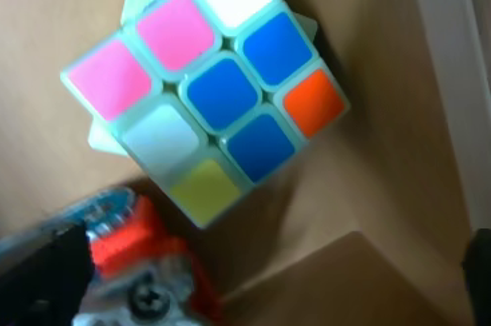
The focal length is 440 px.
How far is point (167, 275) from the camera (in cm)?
12.8
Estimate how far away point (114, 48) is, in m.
0.11
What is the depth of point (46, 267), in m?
0.08
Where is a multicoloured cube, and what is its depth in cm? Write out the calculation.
Location: (206, 86)
Edges: (118, 144), (284, 3)
Apparent size = sqrt((284 - 118)**2 + (144 - 3)**2) = 218 px
Physical size ~ 5.7 cm
Depth = focal length * physical size / apparent size = 440 * 5.7 / 218 = 11.5 cm
